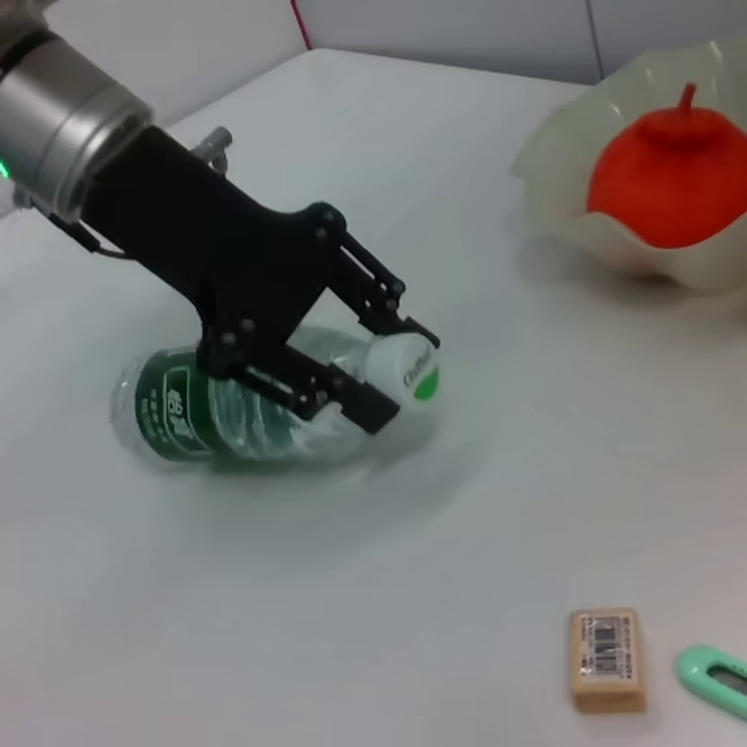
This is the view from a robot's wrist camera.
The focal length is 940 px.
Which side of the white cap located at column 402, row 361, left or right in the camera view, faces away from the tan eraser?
left
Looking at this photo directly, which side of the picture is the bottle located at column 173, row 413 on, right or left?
left
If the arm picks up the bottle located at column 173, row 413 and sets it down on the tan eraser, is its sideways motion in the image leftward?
no
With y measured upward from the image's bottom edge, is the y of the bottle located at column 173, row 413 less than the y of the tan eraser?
no
